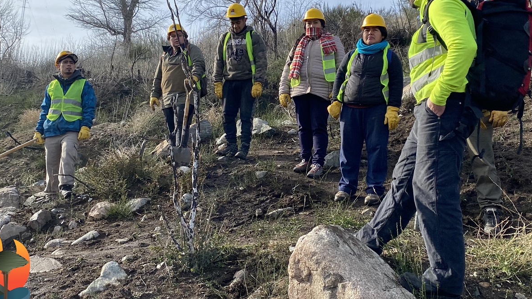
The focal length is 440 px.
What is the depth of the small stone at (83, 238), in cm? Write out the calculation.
Edges: (71, 243), (99, 233)
Real span ≈ 27.1 cm
Apparent span = √((99 - 71)² + (243 - 233)²) = 30 px
Depth = focal length · real span / apparent span = 440 · 27.1 / 30 = 397.5 cm
